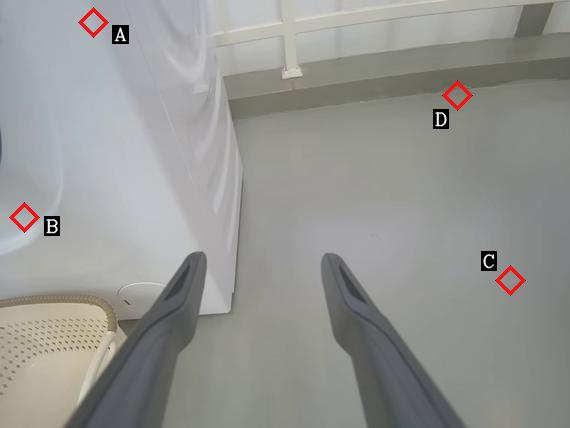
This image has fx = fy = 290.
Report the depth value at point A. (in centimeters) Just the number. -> 17.2
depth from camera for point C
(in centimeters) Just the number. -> 47.0
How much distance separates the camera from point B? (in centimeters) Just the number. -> 30.1
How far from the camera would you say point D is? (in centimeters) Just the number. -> 91.5
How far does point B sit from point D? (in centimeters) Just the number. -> 108.3
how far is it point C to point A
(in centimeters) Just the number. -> 59.7
